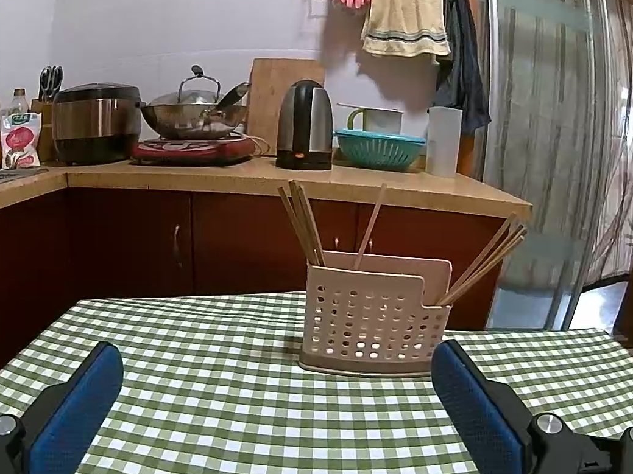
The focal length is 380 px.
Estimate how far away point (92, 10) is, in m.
1.240
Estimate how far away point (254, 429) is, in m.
0.360
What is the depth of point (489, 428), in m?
0.073
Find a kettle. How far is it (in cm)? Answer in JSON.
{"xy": [307, 110], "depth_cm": 87.7}
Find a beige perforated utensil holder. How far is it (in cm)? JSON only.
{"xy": [368, 321], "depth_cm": 43.2}
